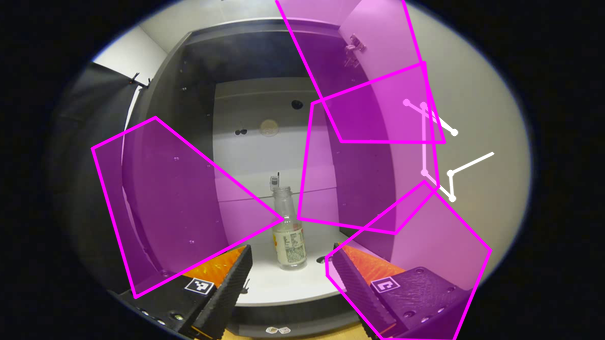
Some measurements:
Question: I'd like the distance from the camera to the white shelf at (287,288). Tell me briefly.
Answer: Depth: 7.9 inches.

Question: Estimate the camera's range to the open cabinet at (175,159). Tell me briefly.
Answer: Looks like 8.1 inches.

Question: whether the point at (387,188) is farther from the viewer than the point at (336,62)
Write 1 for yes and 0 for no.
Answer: 0

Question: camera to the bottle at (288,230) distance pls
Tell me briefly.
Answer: Somewhere near 10.8 inches.

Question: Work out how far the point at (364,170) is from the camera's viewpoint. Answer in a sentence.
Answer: It's about 12.1 inches away.

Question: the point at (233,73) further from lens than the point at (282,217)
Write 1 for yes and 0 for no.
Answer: 1

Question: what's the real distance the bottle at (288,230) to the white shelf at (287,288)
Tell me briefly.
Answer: Roughly 4.9 inches in a straight line.

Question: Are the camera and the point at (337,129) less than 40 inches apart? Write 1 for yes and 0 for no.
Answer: 1

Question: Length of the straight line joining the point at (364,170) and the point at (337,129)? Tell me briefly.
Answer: Looks like 6.3 inches.

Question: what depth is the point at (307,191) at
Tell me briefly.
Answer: Close to 17.0 inches.

